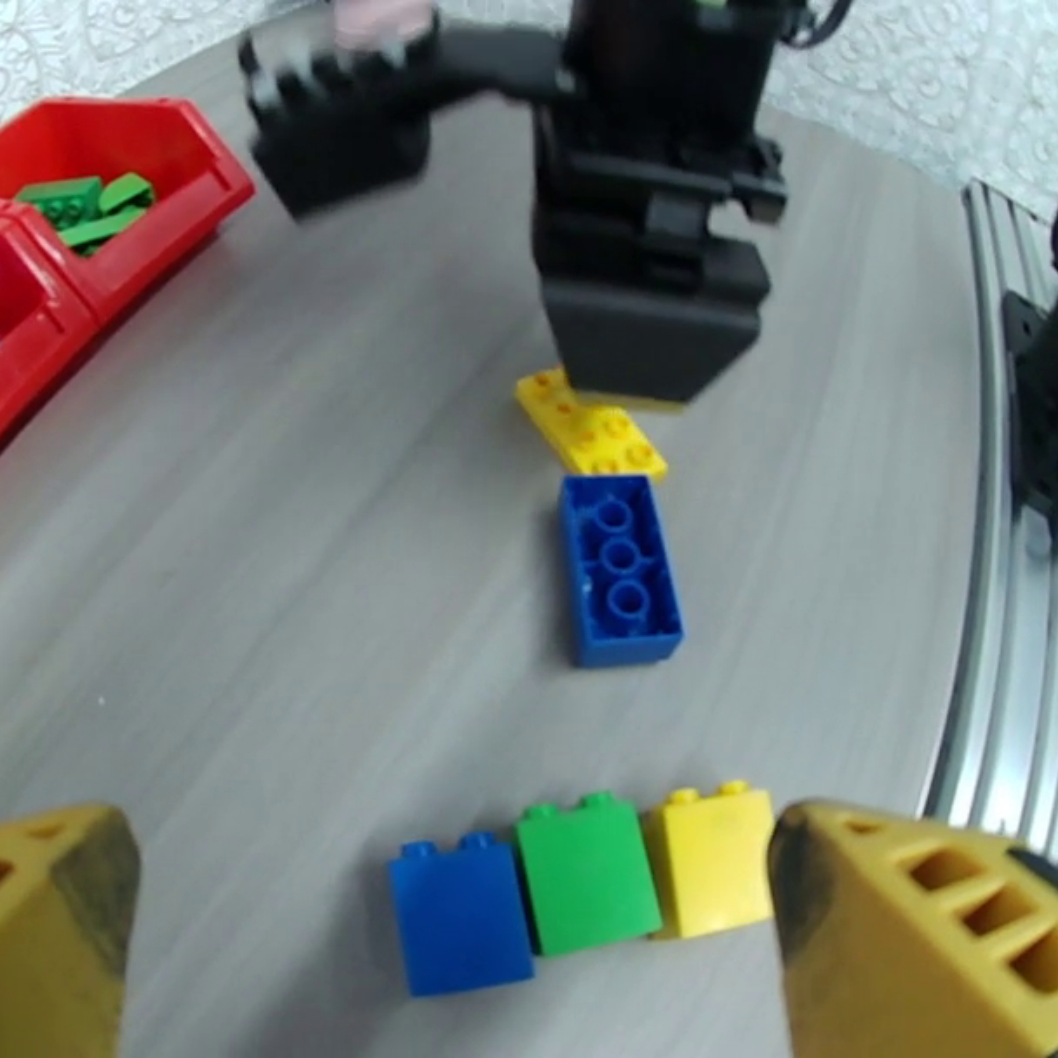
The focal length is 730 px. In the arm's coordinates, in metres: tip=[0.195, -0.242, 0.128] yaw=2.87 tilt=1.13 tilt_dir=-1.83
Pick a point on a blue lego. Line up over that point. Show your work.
Blue lego: at (458, 905)
Where the gripper would land: (449, 916)
Error right in the image ≈ 0.002 m
Error up in the image ≈ 0.003 m
Image right, in the arm's axes = (cos(yaw), sin(yaw)) = (cos(2.87), sin(2.87)) = (-0.963, 0.268)
Image up, in the arm's axes = (-sin(yaw), cos(yaw)) = (-0.268, -0.963)
Move = error right × image right + error up × image up = 0.002 × (-0.963, 0.268) + 0.003 × (-0.268, -0.963) = (-0.003, -0.002) m
Goal = tip + move = (0.195, -0.242) + (-0.003, -0.002) = (0.192, -0.244) m
Distance to move = √((-0.003)² + (-0.002)²) = 0.004 m
Lined up before moving (within 0.02 m)? 0.004 < 0.02, so yes
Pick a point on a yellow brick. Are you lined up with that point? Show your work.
Yellow brick: at (705, 843)
Where the gripper would land: (449, 916)
Error right in the image ≈ 0.069 m
Error up in the image ≈ 0.016 m
Image right, in the arm's axes = (cos(yaw), sin(yaw)) = (cos(2.87), sin(2.87)) = (-0.963, 0.268)
Image up, in the arm's axes = (-sin(yaw), cos(yaw)) = (-0.268, -0.963)
Move = error right × image right + error up × image up = 0.069 × (-0.963, 0.268) + 0.016 × (-0.268, -0.963) = (-0.071, 0.003) m
Goal = tip + move = (0.195, -0.242) + (-0.071, 0.003) = (0.124, -0.239) m
Distance to move = √((-0.071)² + 0.003²) = 0.071 m
Lined up (within 0.02 m)? 0.071 ≥ 0.02, so no
